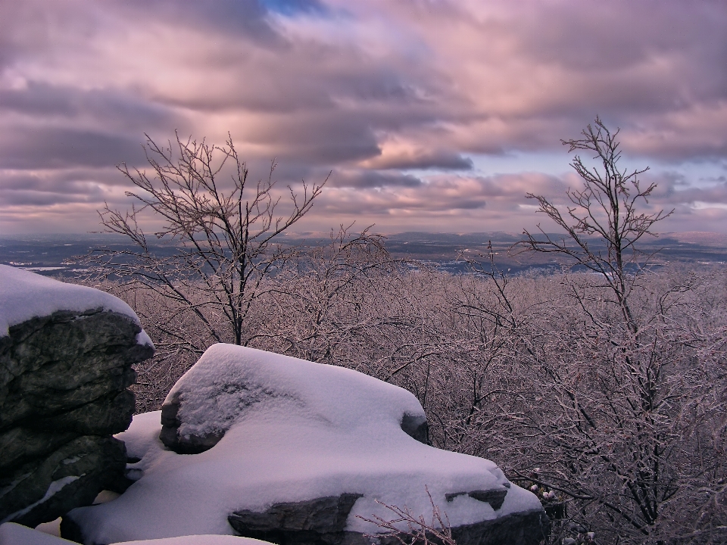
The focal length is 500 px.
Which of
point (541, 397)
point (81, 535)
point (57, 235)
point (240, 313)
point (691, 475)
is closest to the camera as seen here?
point (81, 535)

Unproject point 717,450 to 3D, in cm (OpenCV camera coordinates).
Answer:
(374, 189, 530)

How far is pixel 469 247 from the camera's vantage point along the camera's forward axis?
10578 mm

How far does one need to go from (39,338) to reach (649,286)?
10.1 m

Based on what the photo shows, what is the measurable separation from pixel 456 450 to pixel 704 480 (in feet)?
10.1

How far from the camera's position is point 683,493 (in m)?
5.70

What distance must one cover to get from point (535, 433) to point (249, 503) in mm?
4660

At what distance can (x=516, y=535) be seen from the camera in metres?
4.29

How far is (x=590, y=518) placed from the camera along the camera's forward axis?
6730 mm

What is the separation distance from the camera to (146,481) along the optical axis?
4328 millimetres

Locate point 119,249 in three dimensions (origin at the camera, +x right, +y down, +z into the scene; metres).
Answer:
(-4.53, -0.43, 9.30)

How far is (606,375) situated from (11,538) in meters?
7.10

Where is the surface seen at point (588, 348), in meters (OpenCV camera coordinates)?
(3.04, 1.03, 6.77)

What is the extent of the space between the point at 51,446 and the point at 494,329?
23.4 ft

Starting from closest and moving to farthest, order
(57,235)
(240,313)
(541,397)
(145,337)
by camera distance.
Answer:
(145,337) < (541,397) < (240,313) < (57,235)

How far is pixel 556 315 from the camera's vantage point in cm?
1013

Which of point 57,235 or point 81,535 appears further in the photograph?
point 57,235

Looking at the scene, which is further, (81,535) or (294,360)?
(294,360)

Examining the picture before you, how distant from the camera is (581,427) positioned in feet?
22.5

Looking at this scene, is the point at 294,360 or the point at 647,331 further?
the point at 647,331

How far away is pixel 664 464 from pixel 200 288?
7.39 m

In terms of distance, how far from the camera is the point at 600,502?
6.46 meters

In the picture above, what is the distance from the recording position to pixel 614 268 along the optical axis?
8352 millimetres
